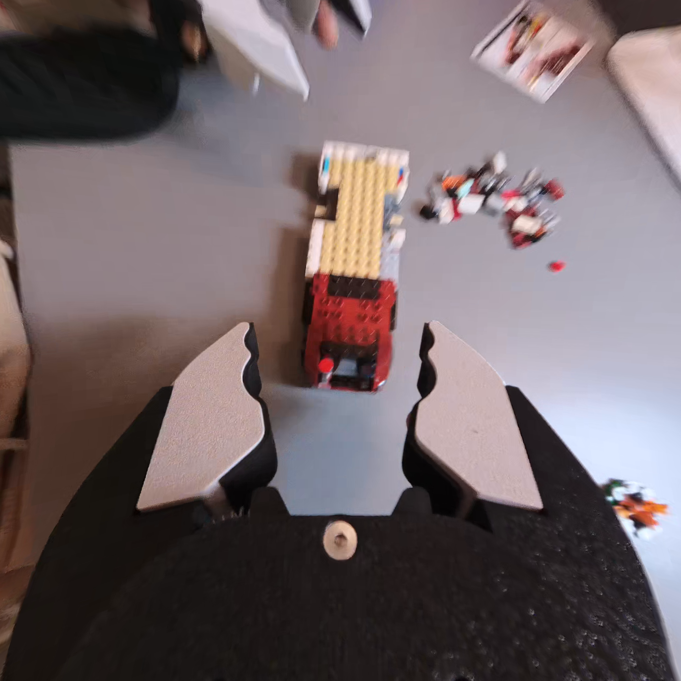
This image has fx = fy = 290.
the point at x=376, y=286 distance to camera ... 182 mm
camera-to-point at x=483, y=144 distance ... 246 mm
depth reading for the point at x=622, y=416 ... 196 mm
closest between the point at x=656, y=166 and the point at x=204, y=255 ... The point at x=204, y=255
